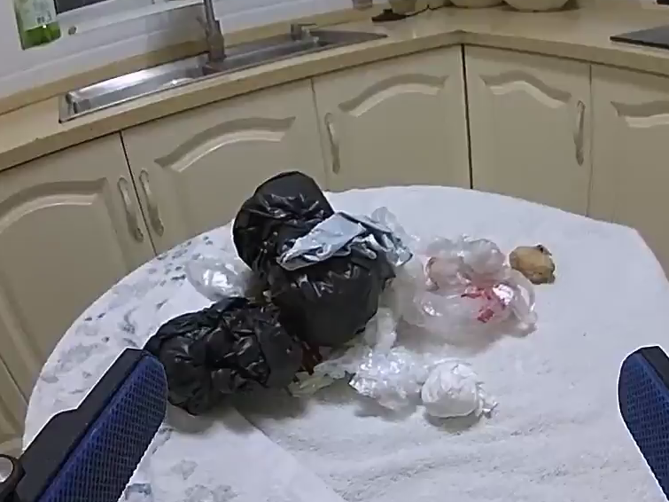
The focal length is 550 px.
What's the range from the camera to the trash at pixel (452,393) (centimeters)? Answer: 31.6 cm.
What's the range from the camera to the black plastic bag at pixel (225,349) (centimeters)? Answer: 33.0 cm.
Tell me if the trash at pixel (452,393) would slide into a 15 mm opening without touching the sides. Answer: No.
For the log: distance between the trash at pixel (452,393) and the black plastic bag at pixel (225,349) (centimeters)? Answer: 14.6 cm.
